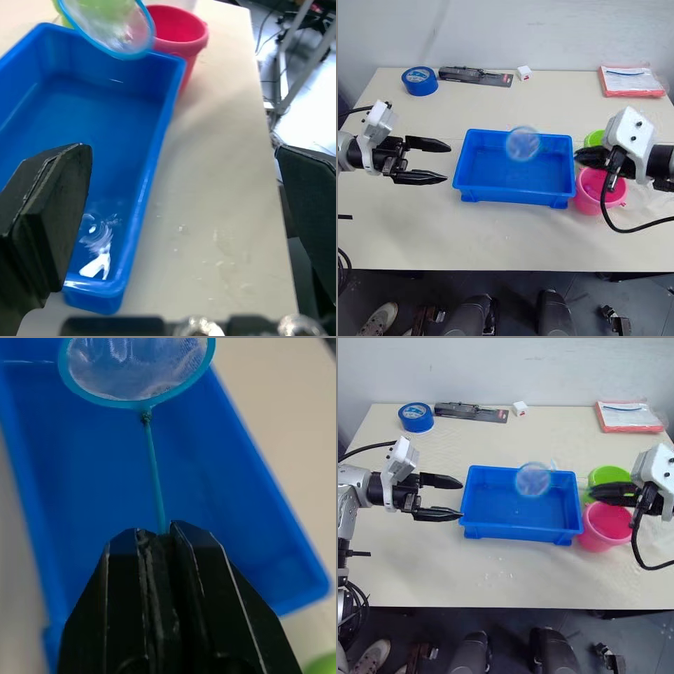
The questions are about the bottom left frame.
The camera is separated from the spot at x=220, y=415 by thirty-one centimetres.
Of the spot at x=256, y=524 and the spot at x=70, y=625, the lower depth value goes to the spot at x=70, y=625.
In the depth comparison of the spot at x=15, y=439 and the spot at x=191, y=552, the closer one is the spot at x=191, y=552.
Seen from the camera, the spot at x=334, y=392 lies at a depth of fifty-four centimetres.
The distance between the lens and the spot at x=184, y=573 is seven centimetres.
